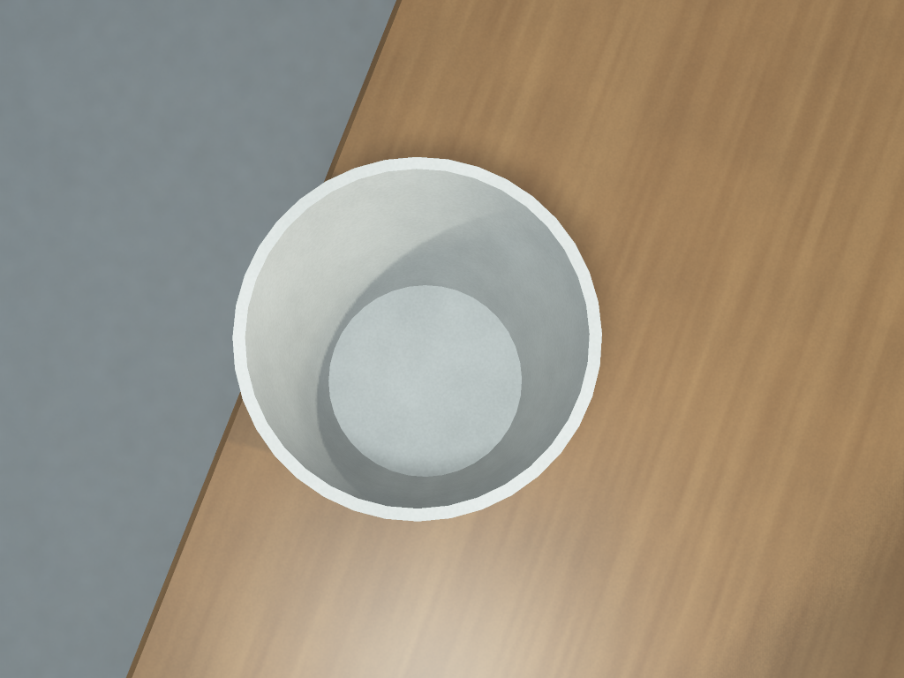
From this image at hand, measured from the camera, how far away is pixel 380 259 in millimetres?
423

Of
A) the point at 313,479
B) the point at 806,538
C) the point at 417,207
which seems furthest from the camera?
the point at 806,538

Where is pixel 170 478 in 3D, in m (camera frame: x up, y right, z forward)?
(-0.118, -0.238, 1.285)

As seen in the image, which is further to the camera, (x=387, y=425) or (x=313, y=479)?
(x=387, y=425)

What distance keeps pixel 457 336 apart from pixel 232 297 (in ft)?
2.91

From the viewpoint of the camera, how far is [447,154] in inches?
18.03

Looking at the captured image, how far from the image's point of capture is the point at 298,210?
0.37 meters

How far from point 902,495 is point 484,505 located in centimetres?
14.7

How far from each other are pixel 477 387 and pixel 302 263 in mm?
76

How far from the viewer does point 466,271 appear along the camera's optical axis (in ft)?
1.41

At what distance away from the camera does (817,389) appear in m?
0.45

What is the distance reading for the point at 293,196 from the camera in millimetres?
1325

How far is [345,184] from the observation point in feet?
1.22

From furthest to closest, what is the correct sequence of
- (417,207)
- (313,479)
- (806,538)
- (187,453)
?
(187,453), (806,538), (417,207), (313,479)

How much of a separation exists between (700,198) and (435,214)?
9.8 centimetres

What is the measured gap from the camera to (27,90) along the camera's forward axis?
1.34m

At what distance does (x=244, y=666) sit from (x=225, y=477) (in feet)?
0.18

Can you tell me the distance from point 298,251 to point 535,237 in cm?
6.0

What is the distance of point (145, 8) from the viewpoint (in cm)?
135.4

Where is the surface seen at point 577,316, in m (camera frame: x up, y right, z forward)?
(0.006, 0.031, 0.376)

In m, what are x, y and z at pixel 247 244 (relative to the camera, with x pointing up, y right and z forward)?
(0.082, -0.177, 1.318)

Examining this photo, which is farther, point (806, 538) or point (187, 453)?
point (187, 453)

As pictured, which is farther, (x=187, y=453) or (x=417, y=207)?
(x=187, y=453)
